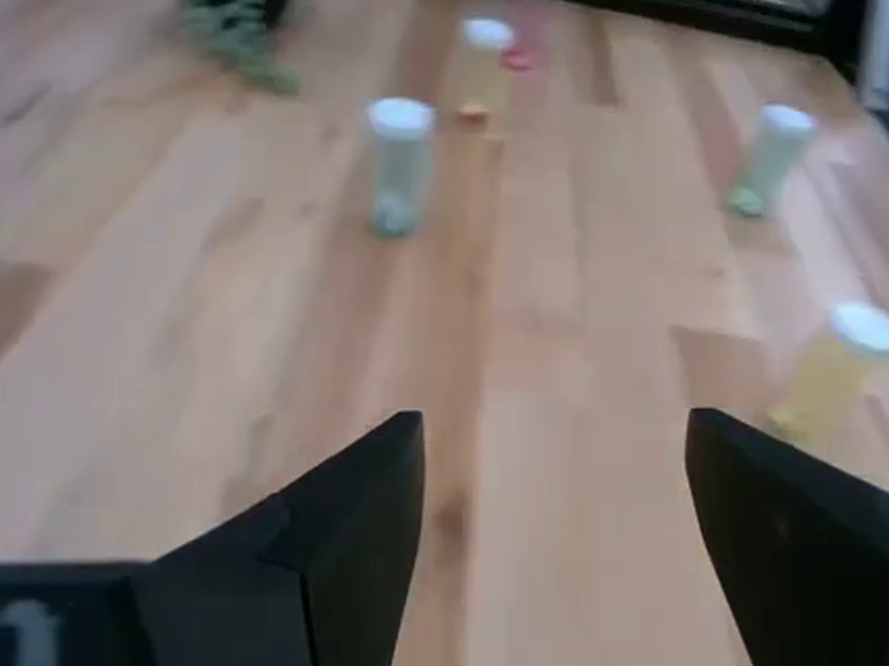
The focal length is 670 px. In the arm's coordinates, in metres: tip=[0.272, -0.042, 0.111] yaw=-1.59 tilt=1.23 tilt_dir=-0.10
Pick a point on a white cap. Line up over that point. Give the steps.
White cap: at (399, 114)
Where the gripper would land: below the picture
Offset right in the picture ~ -0.047 m
Offset up in the picture ~ 0.212 m
Picture right, in the arm's axes = (cos(yaw), sin(yaw)) = (cos(-1.59), sin(-1.59)) = (-0.019, -1.000)
Picture up, in the arm's axes = (-sin(yaw), cos(yaw)) = (1.000, -0.019)
Move = offset right * picture right + offset up * picture up = -0.047 * (-0.019, -1.000) + 0.212 * (1.000, -0.019) = (0.213, 0.043) m
Goal = tip + move = (0.272, -0.042) + (0.213, 0.043) = (0.485, 0.001) m
Distance to move = sqrt(0.213**2 + 0.043**2) = 0.217 m
Lined up to begin with (within 0.02 m)? 0.217 >= 0.02, so no
